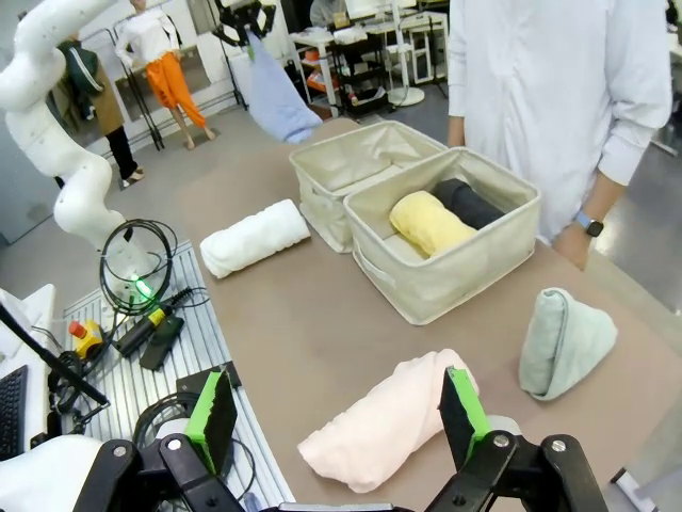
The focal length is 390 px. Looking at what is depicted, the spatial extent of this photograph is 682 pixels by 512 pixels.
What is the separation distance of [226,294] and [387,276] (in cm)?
33.0

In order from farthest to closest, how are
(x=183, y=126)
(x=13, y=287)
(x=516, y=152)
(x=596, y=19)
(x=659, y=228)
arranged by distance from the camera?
(x=183, y=126) > (x=13, y=287) > (x=659, y=228) > (x=516, y=152) > (x=596, y=19)

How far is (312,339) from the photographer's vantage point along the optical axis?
24.44 inches

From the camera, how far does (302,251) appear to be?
777 millimetres

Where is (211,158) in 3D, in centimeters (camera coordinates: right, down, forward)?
(-115.4, -93.5, 321.9)

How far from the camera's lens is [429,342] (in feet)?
1.885

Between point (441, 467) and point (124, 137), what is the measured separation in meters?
3.507

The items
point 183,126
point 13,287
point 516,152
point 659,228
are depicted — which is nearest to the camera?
point 516,152

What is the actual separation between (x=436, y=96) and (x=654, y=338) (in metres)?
3.339

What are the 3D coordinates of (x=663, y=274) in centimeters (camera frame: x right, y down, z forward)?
(167.8, 5.6, 151.8)

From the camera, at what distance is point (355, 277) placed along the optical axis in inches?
27.52

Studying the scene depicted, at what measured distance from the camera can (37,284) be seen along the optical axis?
249.8 cm

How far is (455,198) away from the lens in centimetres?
69.2

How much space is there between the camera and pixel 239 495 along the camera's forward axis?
580mm

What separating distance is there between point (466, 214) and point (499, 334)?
0.722 feet

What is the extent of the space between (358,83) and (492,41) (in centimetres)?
276.9

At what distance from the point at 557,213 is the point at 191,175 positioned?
2.993m

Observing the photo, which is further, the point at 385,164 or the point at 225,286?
the point at 385,164

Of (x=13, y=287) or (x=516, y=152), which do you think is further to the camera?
(x=13, y=287)

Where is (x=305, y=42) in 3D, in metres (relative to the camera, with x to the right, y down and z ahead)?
(-0.312, -1.905, 2.946)

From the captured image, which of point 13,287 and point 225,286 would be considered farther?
point 13,287

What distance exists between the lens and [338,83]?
3.156 m

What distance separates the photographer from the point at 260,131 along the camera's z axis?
133.87 inches
